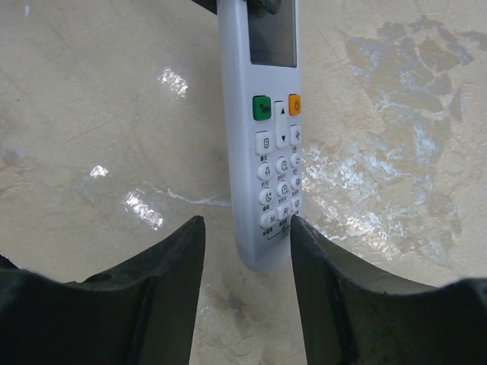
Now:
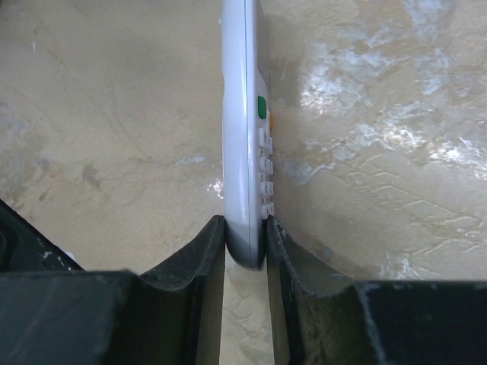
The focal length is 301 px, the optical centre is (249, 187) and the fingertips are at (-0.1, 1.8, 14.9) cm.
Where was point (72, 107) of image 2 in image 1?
[73, 103]
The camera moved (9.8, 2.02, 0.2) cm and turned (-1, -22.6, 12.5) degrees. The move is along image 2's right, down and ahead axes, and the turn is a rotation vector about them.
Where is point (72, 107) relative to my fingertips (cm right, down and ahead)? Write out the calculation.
In image 1: (73, 103)
Lens distortion: small
With the camera's turn undone = (73, 103) rotated by (1, 22.6, -12.5) degrees = (195, 132)
Disparity in x = 195 - 72 = 123 px
Pixels from centre = 195 - 249 = -54 px
Depth = (focal length * move right - pixels from centre * move ahead) / disparity = (301 * 9.8 - (-54) * 0.2) / 123 = (2949.8 - (-10.8)) / 123 = 2960.6 / 123 = 24.1 cm
Right of the camera ≈ -14.4 cm
Down from the camera ≈ -6.5 cm
Offset = (right, down, depth) - fingertips = (-14.4, -6.5, 24.1) - (-0.1, 1.8, 14.9) = (-14.3, -8.3, 9.2) cm
Is that point where the fingertips would close? no
